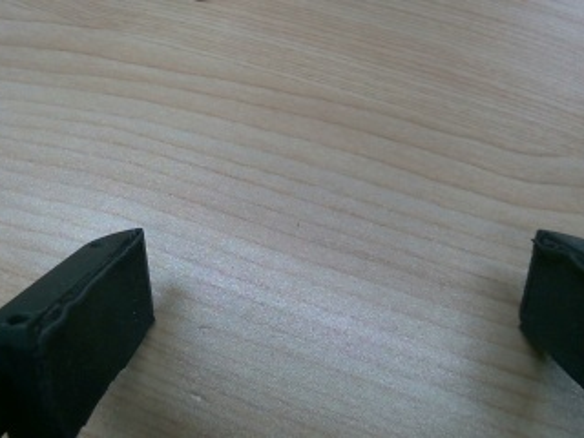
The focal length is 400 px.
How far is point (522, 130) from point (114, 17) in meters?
0.154

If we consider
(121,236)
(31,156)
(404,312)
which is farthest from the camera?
(31,156)

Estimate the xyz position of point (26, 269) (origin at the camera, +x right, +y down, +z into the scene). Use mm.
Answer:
(-74, 14, 111)

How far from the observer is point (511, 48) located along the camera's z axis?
14.2cm

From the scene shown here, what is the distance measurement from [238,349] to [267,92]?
0.277 feet

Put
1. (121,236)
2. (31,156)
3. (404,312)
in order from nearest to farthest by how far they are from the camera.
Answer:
(121,236) → (404,312) → (31,156)

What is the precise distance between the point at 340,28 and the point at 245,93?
4.6 centimetres

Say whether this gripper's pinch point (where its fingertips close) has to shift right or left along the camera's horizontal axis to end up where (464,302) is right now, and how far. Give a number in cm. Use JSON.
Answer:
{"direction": "right", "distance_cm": 3.5}

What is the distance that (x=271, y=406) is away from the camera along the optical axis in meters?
0.095

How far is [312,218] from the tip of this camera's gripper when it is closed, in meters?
0.011

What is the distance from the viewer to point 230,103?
13.4cm

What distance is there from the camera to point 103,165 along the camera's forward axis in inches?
4.92

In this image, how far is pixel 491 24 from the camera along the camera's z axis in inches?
5.78

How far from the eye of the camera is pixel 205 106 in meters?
0.134

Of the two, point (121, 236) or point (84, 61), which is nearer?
point (121, 236)

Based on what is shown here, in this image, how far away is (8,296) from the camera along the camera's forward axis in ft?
0.355

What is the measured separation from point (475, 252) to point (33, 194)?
0.434 ft

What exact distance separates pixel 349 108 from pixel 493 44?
2.43 inches

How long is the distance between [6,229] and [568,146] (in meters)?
0.175

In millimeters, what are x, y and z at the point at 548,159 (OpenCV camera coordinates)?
(81, -19, 123)

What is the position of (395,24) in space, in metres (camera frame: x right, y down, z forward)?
(0.039, -0.073, 0.148)

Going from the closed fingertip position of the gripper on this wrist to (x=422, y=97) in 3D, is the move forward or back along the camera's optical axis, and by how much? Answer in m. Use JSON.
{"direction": "forward", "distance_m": 0.022}

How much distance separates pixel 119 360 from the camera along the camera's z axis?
0.258 ft

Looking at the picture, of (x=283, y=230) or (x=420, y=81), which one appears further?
(x=420, y=81)

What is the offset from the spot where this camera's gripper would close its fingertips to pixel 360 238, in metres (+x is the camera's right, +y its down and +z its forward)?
(0.008, -0.003, 0.001)

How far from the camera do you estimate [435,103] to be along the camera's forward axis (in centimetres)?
13.3

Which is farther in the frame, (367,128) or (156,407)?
(367,128)
